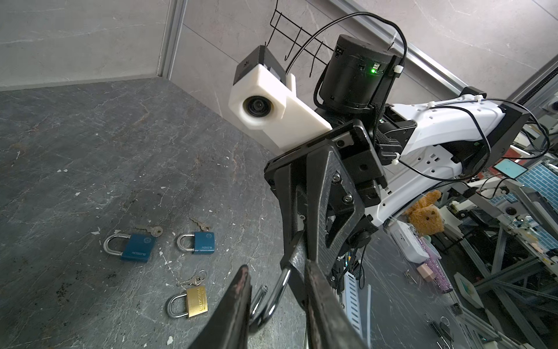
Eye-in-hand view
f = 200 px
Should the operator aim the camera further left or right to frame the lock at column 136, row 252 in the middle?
left
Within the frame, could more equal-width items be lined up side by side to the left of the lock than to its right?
no
